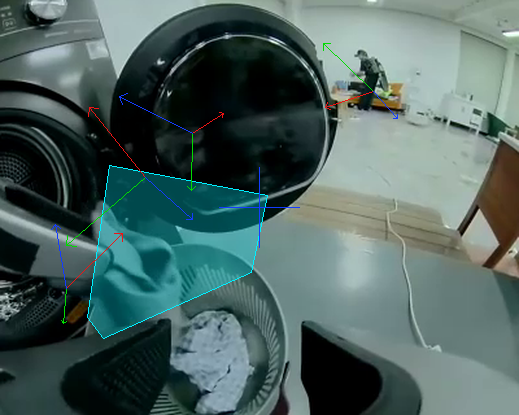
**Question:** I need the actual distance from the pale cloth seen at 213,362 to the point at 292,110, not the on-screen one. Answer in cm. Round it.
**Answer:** about 58 centimeters

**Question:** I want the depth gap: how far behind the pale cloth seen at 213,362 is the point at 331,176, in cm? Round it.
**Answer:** about 138 centimeters

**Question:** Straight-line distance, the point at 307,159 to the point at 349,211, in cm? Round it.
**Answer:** about 77 centimeters

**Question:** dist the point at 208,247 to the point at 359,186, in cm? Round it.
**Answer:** about 159 centimeters

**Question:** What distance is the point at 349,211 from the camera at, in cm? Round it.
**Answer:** about 107 centimeters

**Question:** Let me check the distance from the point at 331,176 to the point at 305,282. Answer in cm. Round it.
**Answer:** about 136 centimeters

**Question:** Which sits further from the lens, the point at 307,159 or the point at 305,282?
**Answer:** the point at 305,282

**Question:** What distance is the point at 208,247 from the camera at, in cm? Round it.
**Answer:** about 37 centimeters

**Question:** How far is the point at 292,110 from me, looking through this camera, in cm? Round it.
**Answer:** about 36 centimeters

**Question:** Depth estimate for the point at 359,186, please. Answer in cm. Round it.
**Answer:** about 162 centimeters

